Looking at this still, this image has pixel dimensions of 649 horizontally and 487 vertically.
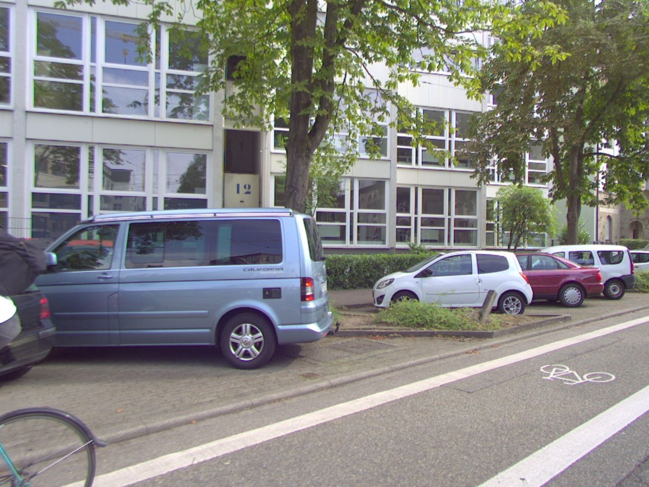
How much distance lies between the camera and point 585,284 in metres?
12.0

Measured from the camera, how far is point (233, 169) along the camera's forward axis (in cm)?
2313

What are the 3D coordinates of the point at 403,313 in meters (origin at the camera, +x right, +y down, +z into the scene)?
(1.46, 1.25, 8.51)

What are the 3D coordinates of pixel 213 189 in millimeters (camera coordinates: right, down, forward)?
(-3495, -1641, 14489)

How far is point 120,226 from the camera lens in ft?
19.9

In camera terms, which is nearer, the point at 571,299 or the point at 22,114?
the point at 571,299

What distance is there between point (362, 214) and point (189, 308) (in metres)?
17.7

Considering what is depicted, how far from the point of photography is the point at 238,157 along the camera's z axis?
25994mm

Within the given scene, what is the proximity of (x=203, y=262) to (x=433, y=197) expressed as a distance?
22.7 meters

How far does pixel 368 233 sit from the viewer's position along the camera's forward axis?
23068 mm

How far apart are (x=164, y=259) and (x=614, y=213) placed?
1455 inches

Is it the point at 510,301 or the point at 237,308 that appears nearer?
the point at 237,308

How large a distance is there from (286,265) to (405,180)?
16.9 metres

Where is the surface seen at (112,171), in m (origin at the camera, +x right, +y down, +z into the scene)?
(-8.20, -2.67, 17.95)

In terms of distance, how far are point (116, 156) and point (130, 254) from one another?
11.3 m

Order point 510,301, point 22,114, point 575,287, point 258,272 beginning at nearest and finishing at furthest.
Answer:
1. point 258,272
2. point 510,301
3. point 575,287
4. point 22,114

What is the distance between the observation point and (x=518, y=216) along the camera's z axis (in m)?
24.6

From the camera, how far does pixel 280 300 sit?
5698mm

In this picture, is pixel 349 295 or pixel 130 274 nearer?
pixel 130 274

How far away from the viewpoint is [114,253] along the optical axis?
5993mm

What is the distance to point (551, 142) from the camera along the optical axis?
53.0 ft

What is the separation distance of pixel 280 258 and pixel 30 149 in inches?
447

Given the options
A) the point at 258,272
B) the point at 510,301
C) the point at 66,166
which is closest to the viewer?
the point at 258,272
